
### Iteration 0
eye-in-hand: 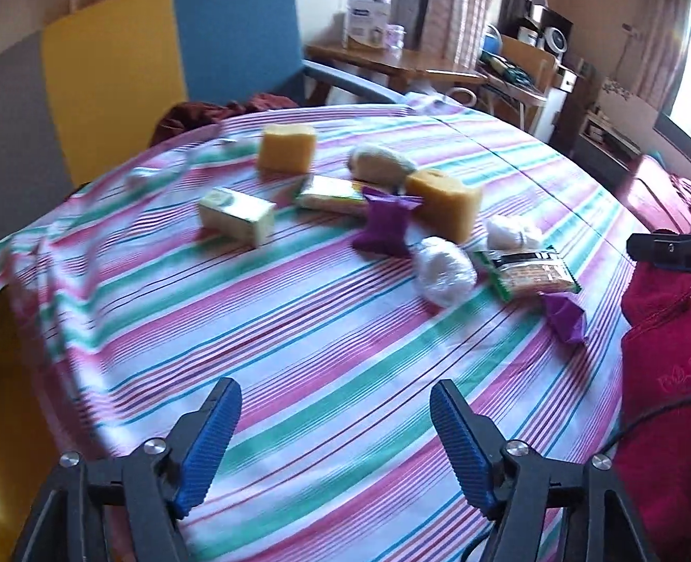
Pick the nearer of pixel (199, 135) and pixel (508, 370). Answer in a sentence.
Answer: When pixel (199, 135) and pixel (508, 370) are compared by distance to the camera, the closer is pixel (508, 370).
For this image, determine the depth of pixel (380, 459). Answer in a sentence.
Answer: The camera depth at pixel (380, 459) is 166 millimeters.

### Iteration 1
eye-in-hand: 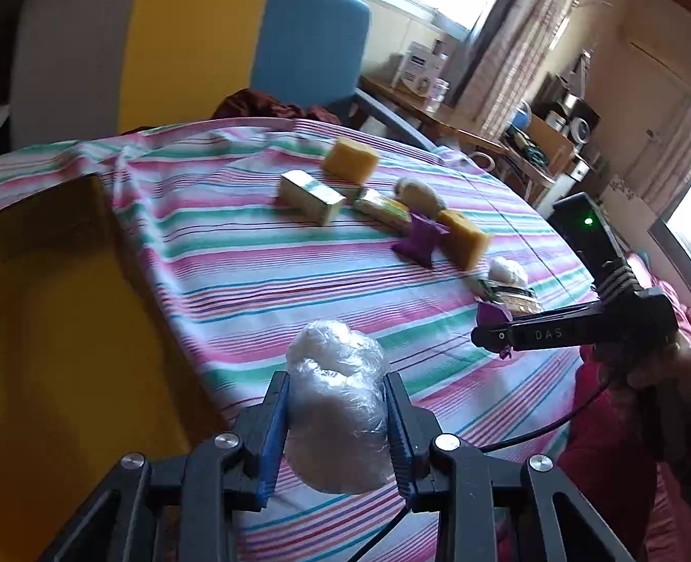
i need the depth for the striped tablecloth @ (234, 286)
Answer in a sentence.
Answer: Relative to the camera, the striped tablecloth @ (234, 286) sits at a depth of 247 millimeters.
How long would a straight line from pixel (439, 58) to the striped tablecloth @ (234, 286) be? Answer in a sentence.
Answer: The distance separating pixel (439, 58) and the striped tablecloth @ (234, 286) is roughly 1287 millimeters.
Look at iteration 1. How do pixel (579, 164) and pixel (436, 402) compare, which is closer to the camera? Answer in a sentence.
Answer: Of pixel (579, 164) and pixel (436, 402), the camera is closer to pixel (436, 402).
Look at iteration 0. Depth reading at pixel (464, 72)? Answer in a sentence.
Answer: Pixel (464, 72) is at a depth of 967 millimeters.

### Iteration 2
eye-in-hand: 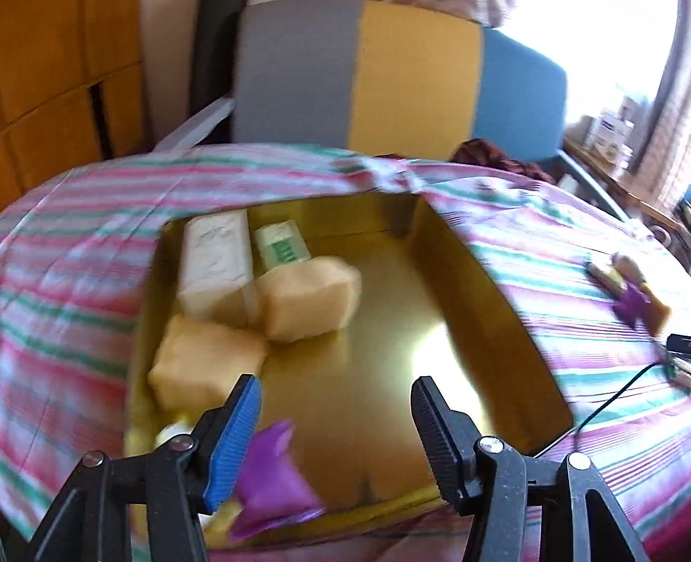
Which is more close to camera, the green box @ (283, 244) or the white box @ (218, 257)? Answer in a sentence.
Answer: In the depth comparison of the green box @ (283, 244) and the white box @ (218, 257), the closer one is the white box.
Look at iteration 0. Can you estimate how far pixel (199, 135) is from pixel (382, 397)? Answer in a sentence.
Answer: Pixel (382, 397) and pixel (199, 135) are 421 millimeters apart.
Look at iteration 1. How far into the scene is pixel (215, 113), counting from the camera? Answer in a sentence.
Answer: Pixel (215, 113) lies at roughly 577 millimeters from the camera.
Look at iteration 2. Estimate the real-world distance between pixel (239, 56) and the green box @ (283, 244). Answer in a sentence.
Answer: From pixel (239, 56) to the green box @ (283, 244) it is 862 millimeters.
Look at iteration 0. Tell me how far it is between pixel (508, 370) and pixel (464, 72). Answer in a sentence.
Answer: Pixel (508, 370) and pixel (464, 72) are 1198 millimeters apart.
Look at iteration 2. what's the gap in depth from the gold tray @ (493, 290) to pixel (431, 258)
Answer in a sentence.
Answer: Along the depth axis, pixel (431, 258) lies beyond the gold tray @ (493, 290) by 86 millimeters.
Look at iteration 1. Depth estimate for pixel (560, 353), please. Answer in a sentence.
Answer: The estimated depth of pixel (560, 353) from the camera is 350 millimeters.
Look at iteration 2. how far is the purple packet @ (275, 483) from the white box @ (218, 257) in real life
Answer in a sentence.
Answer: In the real scene, the white box @ (218, 257) and the purple packet @ (275, 483) are separated by 169 millimeters, point to point.
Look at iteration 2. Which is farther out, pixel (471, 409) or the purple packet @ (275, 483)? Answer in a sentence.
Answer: Comparing pixel (471, 409) with the purple packet @ (275, 483), the object at greater depth is pixel (471, 409).
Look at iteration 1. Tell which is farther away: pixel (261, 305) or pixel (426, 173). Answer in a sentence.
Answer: Of pixel (261, 305) and pixel (426, 173), the camera is farther from pixel (426, 173).
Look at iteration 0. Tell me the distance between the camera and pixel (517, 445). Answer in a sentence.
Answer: The z-distance from the camera to pixel (517, 445) is 69 millimeters.
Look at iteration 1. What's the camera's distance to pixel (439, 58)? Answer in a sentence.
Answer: The camera depth at pixel (439, 58) is 1021 millimeters.
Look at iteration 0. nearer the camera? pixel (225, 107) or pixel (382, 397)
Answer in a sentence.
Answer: Checking pixel (225, 107) against pixel (382, 397), the one with less depth is pixel (382, 397).
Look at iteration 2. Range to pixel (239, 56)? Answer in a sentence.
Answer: The distance between the lens and pixel (239, 56) is 764 millimeters.
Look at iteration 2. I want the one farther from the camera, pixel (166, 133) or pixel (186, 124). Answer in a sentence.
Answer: Comparing pixel (166, 133) with pixel (186, 124), the object at greater depth is pixel (166, 133).
